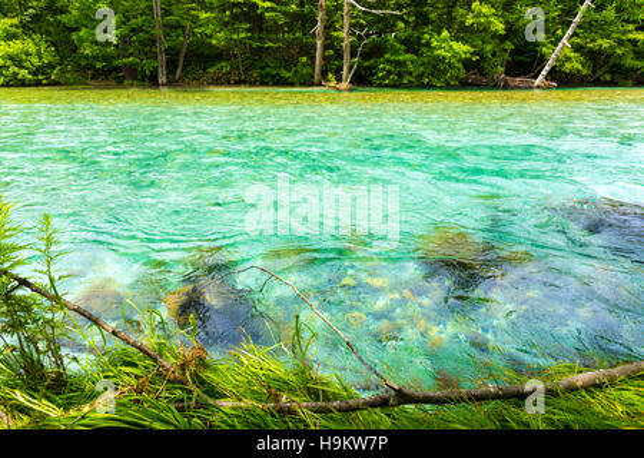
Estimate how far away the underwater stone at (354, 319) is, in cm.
260.9
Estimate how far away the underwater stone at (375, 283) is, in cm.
306.6
